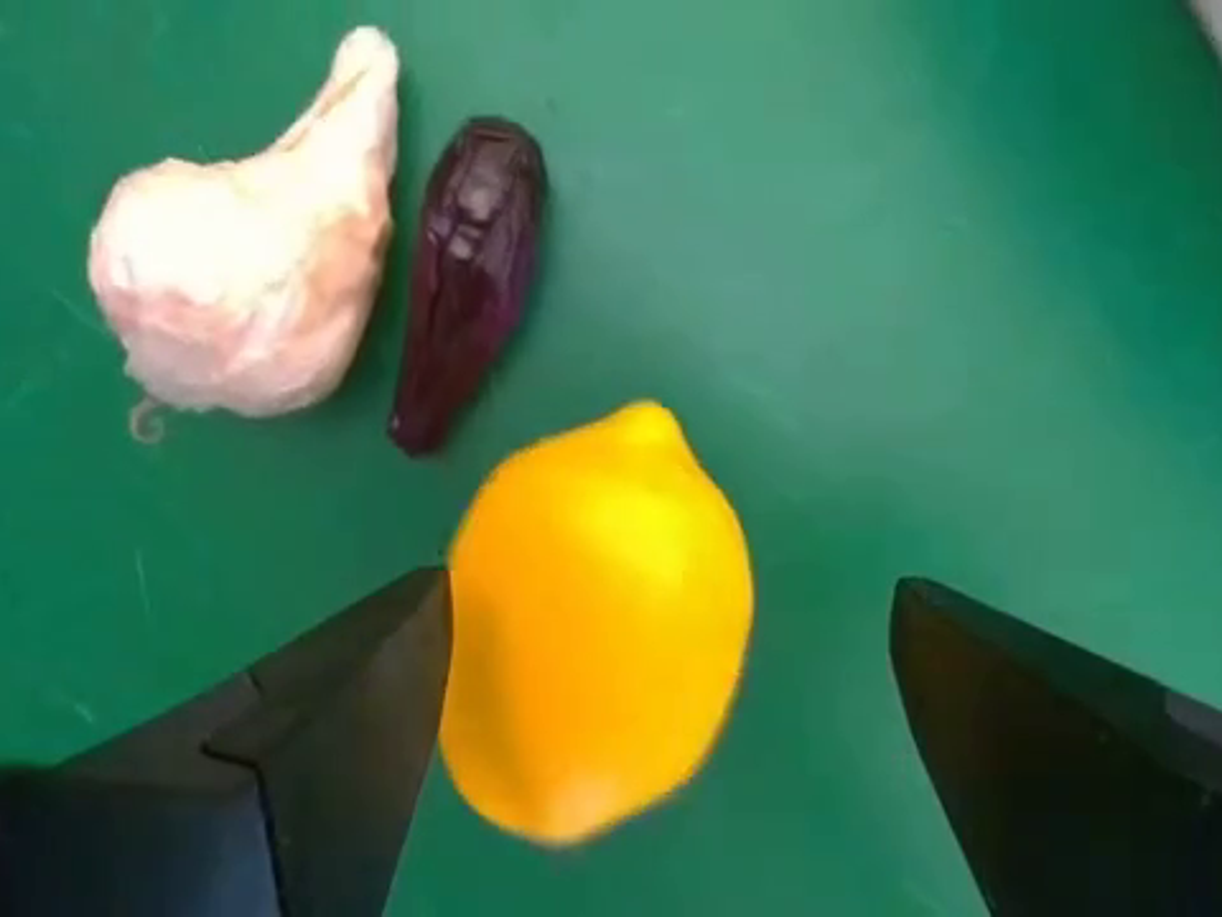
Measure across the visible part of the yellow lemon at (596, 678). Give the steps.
Real span ≈ 6.3 cm
Opposite edges: (589, 838), (608, 416)
Span in the image = √((608 − 589)² + (838 − 416)²) = 422 px
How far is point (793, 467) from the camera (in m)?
0.151
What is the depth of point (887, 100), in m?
0.145
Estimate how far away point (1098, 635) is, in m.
0.151
